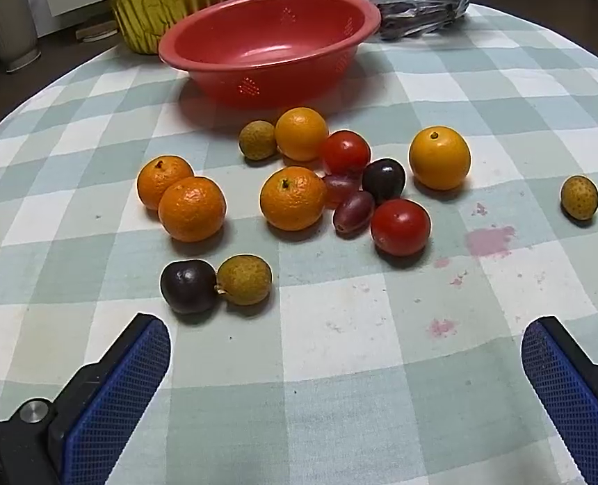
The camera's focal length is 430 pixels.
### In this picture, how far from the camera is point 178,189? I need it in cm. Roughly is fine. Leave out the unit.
23

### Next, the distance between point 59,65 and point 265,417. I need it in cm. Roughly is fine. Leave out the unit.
224

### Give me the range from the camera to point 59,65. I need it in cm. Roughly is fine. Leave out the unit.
181

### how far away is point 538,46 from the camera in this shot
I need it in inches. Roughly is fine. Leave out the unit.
16

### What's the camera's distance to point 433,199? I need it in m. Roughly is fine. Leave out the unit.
0.25

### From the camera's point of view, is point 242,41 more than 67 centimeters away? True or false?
false

